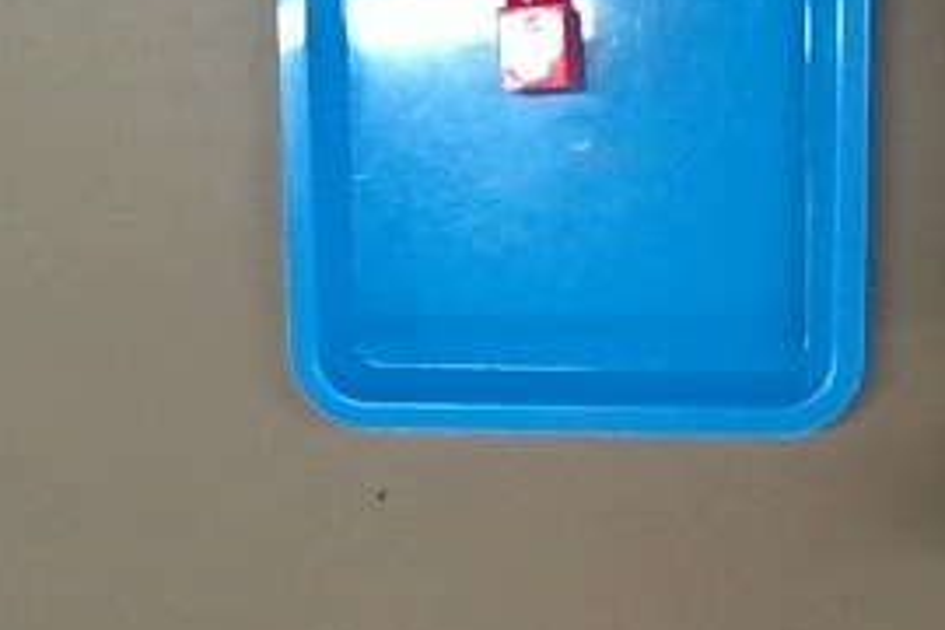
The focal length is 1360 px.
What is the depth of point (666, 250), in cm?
64.4
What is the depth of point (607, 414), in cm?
63.2
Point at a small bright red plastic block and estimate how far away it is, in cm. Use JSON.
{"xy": [537, 22], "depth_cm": 60.4}
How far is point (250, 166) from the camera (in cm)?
65.3
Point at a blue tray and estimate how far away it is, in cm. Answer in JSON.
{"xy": [614, 257], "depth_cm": 64.6}
